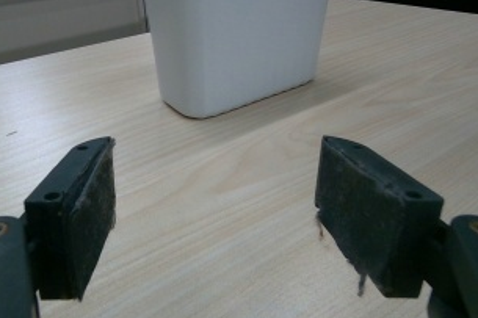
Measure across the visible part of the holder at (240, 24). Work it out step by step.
Physical size ~ 14.1 cm
Edge pixels: (153, 38), (323, 23)
Size in the image = sqrt((323 - 153)**2 + (38 - 23)**2) = 171 px
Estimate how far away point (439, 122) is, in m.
0.246
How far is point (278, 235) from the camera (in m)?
0.167
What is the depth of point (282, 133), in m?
0.245
